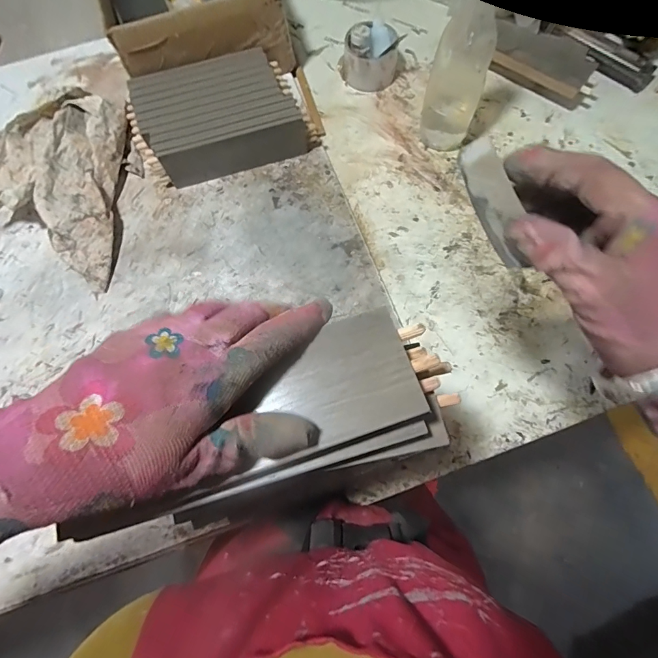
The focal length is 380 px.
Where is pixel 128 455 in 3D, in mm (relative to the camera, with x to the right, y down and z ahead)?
(-85, 54, 159)

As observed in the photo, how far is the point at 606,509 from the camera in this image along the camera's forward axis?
111.7 cm

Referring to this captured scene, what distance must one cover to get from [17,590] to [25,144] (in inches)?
22.04

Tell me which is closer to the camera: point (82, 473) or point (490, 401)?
point (82, 473)

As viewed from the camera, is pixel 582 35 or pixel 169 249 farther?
pixel 582 35

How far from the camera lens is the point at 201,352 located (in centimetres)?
18.4

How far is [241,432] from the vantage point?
17.9cm

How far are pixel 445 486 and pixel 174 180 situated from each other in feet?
3.948

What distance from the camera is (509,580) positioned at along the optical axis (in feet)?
3.757

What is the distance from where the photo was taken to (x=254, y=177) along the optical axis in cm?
56.3

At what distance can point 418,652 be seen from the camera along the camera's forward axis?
15.8cm

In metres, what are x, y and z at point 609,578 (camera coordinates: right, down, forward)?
(0.806, 0.718, 1.078)

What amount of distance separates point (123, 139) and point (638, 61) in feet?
2.688

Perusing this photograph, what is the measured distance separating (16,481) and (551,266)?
0.257 metres

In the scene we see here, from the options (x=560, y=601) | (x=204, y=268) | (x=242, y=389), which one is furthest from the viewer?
(x=560, y=601)

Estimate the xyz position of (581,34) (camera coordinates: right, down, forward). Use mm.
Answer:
(423, -493, 629)

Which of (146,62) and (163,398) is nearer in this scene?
(163,398)

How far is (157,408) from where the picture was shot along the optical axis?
0.166 meters

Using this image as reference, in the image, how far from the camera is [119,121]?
0.547m

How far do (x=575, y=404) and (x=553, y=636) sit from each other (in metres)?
1.098

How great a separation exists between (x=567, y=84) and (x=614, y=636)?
60.39 inches

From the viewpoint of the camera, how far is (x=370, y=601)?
186mm

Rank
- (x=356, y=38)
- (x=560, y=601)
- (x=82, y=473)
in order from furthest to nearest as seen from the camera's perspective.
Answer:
(x=560, y=601) > (x=356, y=38) > (x=82, y=473)
